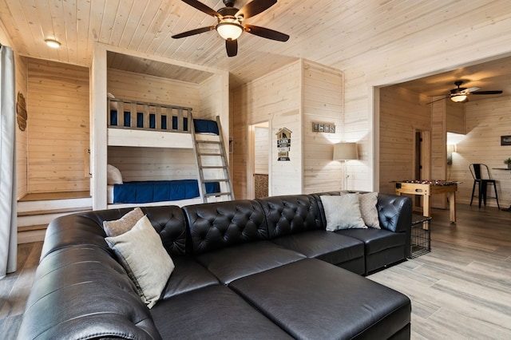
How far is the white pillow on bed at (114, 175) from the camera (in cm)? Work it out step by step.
Opposite edges: (112, 165), (112, 185)
Actual span ~ 31.6 cm
Span in pixels = 185 - 165 = 20 px
Focal length ~ 270 px
Distance from the camera = focal length * actual span / span in pixels = 270 * 31.6 / 20 = 426.6 cm
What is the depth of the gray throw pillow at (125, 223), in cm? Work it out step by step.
Opposite edges: (104, 231), (144, 214)
Actual span ~ 29.9 cm
Span in pixels = sqrt((144 - 104)**2 + (231 - 214)**2) = 43 px
Distance from the camera = focal length * actual span / span in pixels = 270 * 29.9 / 43 = 187.7 cm
